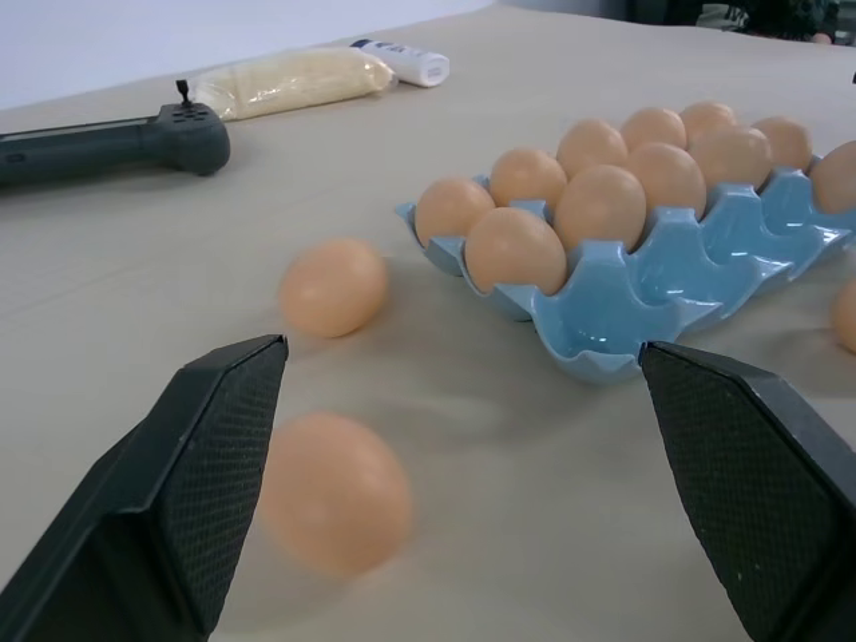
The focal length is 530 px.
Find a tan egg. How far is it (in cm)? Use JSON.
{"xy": [335, 286], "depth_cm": 21.3}
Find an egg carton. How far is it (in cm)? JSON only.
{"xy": [693, 270], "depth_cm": 22.3}
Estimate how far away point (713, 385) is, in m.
0.078
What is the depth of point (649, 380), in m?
0.102
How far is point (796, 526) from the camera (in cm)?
6.1
